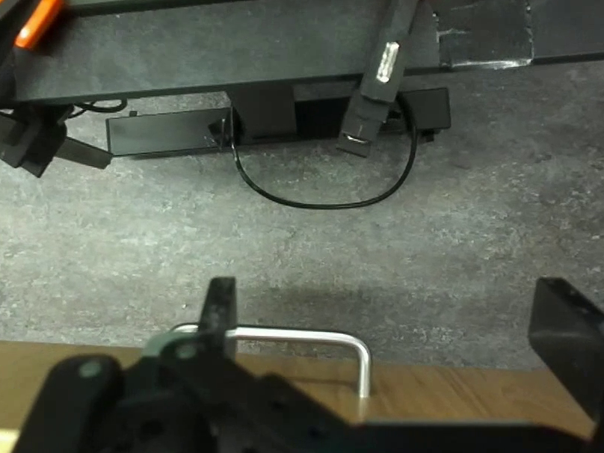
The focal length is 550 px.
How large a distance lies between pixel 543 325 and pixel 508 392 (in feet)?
0.550

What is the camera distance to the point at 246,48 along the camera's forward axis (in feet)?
0.993

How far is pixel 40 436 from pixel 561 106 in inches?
42.95

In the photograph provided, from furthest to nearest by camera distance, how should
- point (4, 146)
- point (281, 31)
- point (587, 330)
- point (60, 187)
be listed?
point (60, 187) → point (4, 146) → point (281, 31) → point (587, 330)

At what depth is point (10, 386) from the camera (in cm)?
26.8

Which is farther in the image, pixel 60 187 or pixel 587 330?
pixel 60 187

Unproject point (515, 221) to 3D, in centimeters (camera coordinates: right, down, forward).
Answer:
(38.7, -0.9, 102.0)

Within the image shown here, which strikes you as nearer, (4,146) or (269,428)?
(269,428)

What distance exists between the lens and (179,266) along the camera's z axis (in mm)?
1070

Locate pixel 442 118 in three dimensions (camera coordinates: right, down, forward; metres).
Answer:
(0.245, -0.189, 0.973)

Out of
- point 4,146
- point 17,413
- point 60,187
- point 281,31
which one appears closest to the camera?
point 17,413

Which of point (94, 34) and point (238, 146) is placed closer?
point (94, 34)

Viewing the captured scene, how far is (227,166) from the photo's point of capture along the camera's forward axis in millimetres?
1064

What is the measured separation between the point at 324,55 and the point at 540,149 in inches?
32.81

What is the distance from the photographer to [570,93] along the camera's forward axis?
1.019 m

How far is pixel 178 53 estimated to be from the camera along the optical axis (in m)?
0.304

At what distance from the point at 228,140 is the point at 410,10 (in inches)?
29.65

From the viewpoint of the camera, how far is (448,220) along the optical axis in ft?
3.381

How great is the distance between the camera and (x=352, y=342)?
28.7cm

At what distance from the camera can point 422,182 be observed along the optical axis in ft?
3.400

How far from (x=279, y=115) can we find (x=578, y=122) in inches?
22.10

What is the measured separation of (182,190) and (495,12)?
0.843m

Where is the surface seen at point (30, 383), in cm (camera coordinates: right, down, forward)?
(-13.9, 8.0, 27.3)
